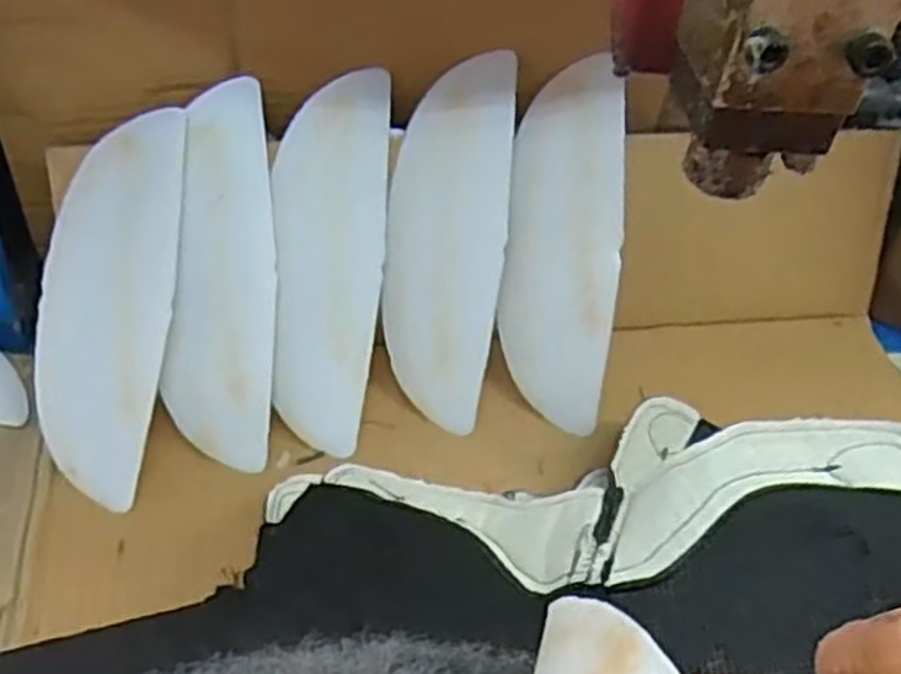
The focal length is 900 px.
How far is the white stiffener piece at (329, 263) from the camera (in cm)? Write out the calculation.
Opposite edges: (346, 73), (329, 455)
Physical size ≈ 22.0 cm
Size in pixels = √((346 - 329)² + (455 - 73)²) = 382 px
Distance from the camera = focal length · physical size / size in pixels = 900 · 22.0 / 382 = 51.8 cm
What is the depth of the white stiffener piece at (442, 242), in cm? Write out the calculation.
Opposite edges: (473, 57), (449, 432)
Physical size ≈ 22.0 cm
Size in pixels = √((473 - 449)² + (432 - 57)²) = 376 px
Distance from the camera = focal length · physical size / size in pixels = 900 · 22.0 / 376 = 52.7 cm
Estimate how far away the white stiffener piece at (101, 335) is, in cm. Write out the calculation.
Opposite edges: (157, 110), (104, 507)
Physical size ≈ 21.9 cm
Size in pixels = √((157 - 104)² + (507 - 110)²) = 401 px
Distance from the camera = focal length · physical size / size in pixels = 900 · 21.9 / 401 = 49.2 cm
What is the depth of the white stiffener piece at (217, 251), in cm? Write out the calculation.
Opposite edges: (240, 76), (220, 463)
Physical size ≈ 21.8 cm
Size in pixels = √((240 - 220)² + (463 - 76)²) = 388 px
Distance from the camera = focal length · physical size / size in pixels = 900 · 21.8 / 388 = 50.6 cm
